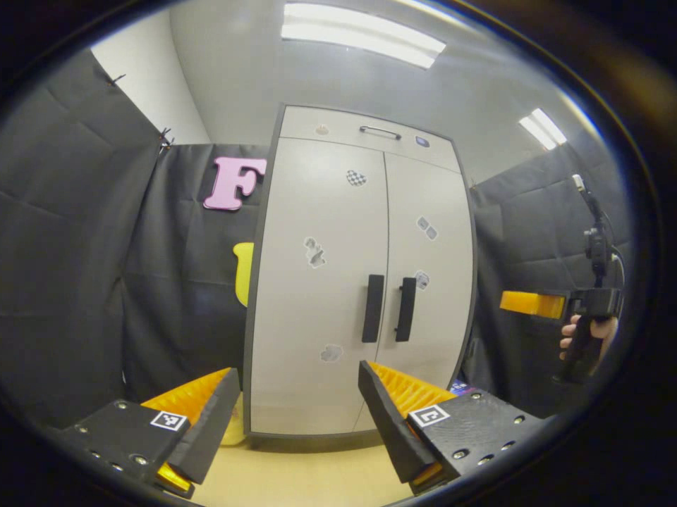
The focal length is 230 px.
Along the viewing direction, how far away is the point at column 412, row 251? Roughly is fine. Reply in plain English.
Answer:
Looks like 50 centimeters.
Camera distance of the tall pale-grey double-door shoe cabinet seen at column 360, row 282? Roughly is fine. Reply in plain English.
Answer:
Around 46 centimeters.
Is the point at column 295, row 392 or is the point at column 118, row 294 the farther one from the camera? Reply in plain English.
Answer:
The farther one is the point at column 118, row 294.
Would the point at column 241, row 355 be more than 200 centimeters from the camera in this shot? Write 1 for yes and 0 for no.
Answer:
0
